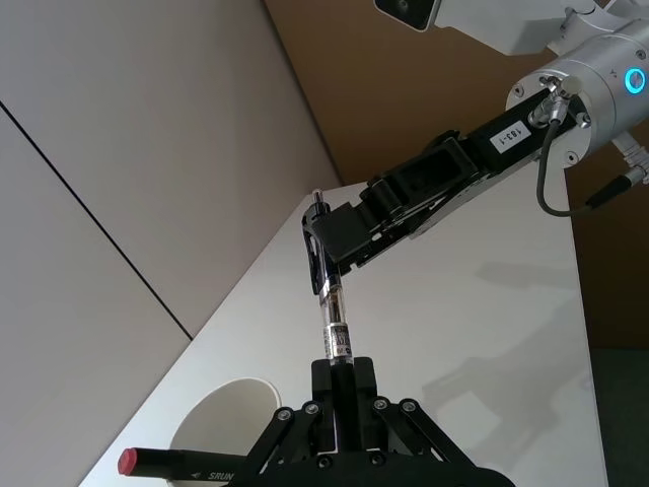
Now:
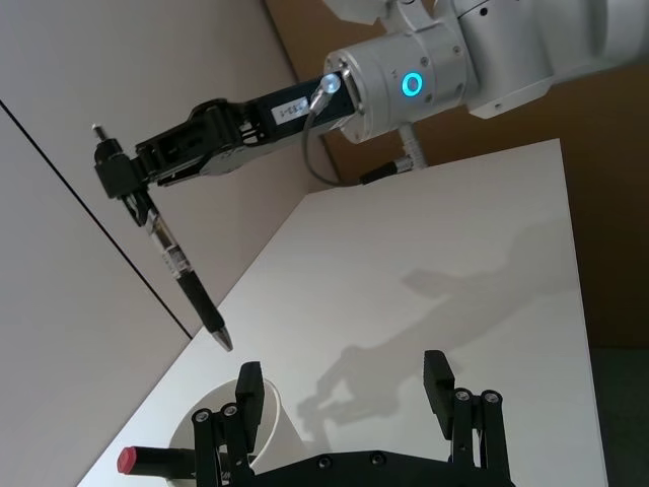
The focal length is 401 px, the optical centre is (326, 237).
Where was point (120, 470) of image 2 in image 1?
[120, 471]
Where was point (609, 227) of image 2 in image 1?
[610, 227]
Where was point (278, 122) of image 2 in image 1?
moved
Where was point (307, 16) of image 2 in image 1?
[307, 16]
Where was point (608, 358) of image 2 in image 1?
[609, 358]
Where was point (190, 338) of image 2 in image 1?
[190, 338]
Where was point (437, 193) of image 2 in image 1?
hidden
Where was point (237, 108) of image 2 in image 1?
moved
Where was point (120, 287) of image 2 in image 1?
[120, 288]
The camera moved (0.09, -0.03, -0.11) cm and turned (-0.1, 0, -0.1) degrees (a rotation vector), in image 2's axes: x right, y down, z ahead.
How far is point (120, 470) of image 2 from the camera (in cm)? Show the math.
Match in image 1: (120, 471)
Lens distortion: small
Corrected for the turn = (120, 471) rotated by (0.1, 0, 0.1) degrees = (120, 470)
Parallax in x = 120 − 120 = 0 px, too small to triangulate
Estimated depth ≈ 23.9 cm
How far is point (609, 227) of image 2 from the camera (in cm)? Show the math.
Match in image 1: (610, 227)
Lens distortion: small
Corrected for the turn = (610, 227) rotated by (0.1, 0, 0.1) degrees = (610, 227)
Parallax in x = 610 − 609 = 1 px, too small to triangulate
Estimated depth ≈ 79.5 cm
